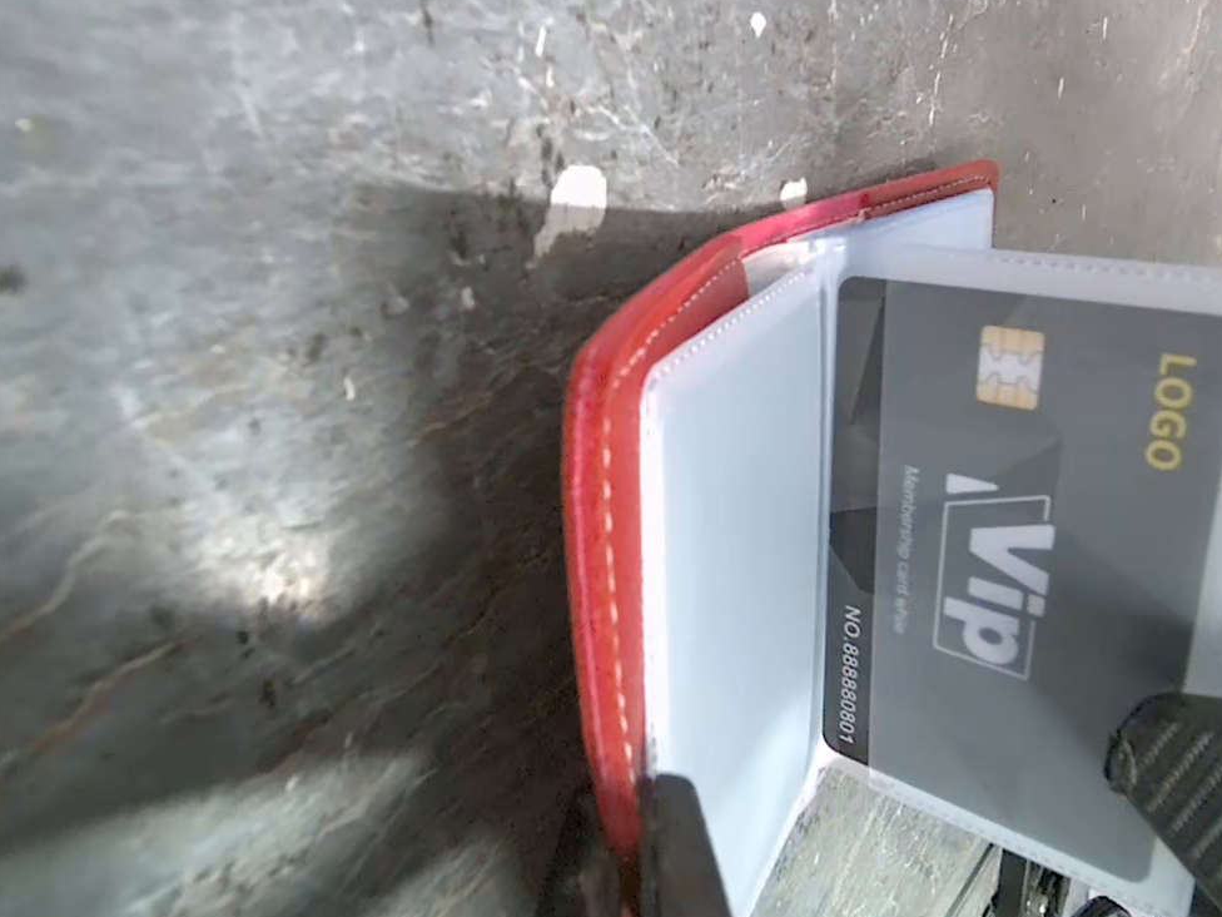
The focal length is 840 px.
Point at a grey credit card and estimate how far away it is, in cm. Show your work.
Location: (1032, 417)
Edge pixels: (962, 808), (1045, 297)
Size in pixels = sqrt((1045 - 962)**2 + (808 - 297)**2) = 518 px
Real size ~ 8.2 cm
Distance = focal length * real size / size in pixels = 840 * 8.2 / 518 = 13.3 cm
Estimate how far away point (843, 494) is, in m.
0.143
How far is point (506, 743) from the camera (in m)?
0.103
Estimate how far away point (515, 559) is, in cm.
9.9
